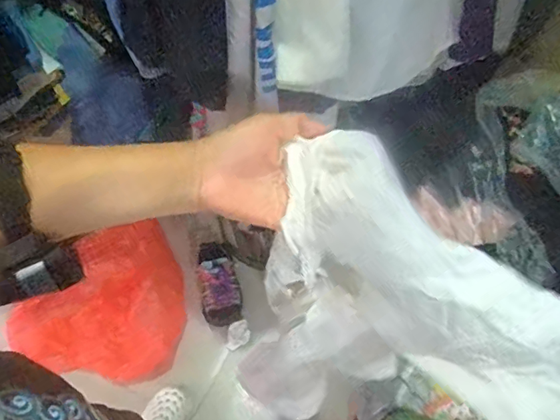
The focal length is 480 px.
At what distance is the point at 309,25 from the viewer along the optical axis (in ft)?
2.345

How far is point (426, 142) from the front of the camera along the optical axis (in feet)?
2.771

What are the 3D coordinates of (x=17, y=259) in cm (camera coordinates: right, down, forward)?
(-18.9, 3.5, 34.8)

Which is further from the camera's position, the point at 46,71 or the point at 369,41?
the point at 46,71

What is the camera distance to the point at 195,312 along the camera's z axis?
1449mm

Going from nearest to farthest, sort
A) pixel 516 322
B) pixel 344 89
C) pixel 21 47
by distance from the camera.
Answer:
pixel 516 322 → pixel 344 89 → pixel 21 47

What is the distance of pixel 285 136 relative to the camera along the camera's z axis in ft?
1.387

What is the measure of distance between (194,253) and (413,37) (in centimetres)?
97.2

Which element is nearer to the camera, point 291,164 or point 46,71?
point 291,164

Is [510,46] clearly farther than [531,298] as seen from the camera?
Yes

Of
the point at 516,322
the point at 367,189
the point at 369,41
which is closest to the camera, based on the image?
the point at 367,189

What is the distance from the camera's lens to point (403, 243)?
15.05 inches

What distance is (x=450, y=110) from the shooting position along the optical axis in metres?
0.822

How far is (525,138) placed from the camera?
2.549ft

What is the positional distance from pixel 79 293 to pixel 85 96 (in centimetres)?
56.9

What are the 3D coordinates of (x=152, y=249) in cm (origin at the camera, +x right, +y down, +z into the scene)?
(-38.0, 11.6, 143.7)

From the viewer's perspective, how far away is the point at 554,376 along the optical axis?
41.6 cm

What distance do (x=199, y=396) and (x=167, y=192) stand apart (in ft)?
3.897

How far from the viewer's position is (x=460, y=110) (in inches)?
32.05

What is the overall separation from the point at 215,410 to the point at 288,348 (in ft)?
3.254

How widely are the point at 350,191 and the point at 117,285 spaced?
1.188 meters

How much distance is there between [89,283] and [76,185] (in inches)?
45.00

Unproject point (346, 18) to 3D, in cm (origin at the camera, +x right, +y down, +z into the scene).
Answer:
(9.6, -27.6, 69.8)
